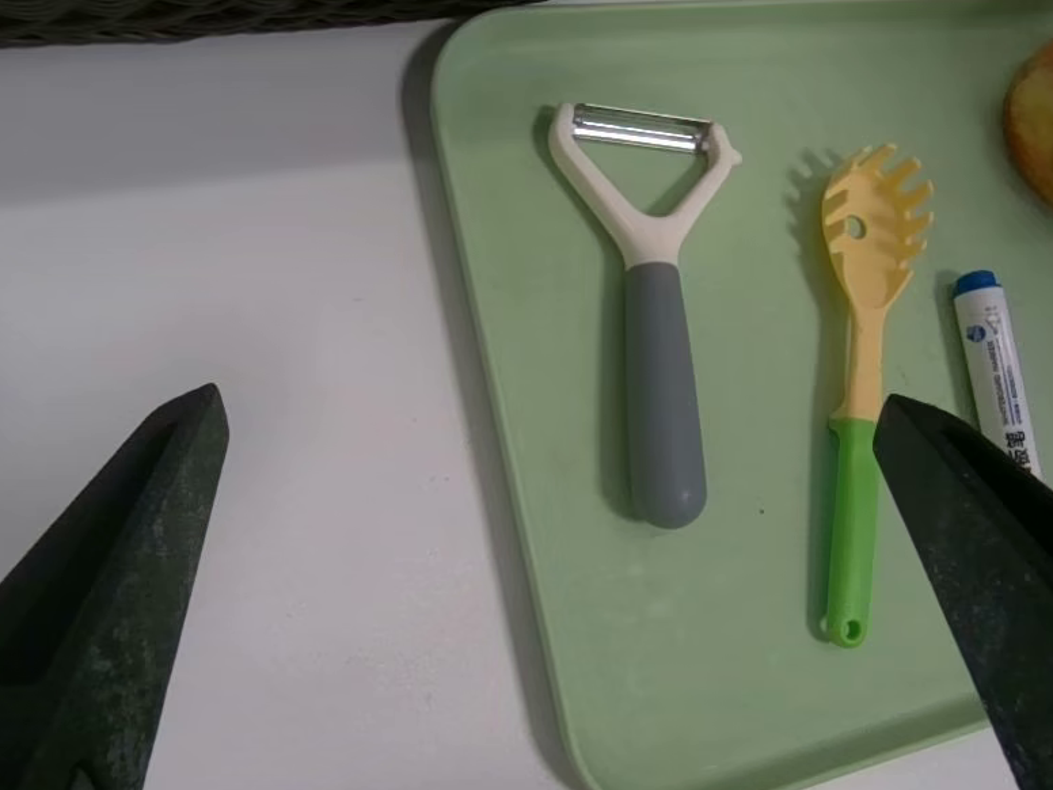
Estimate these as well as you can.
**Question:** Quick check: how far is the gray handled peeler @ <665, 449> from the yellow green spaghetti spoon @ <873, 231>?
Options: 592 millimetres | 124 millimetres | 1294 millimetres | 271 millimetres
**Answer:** 124 millimetres

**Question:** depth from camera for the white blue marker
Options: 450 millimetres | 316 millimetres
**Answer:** 316 millimetres

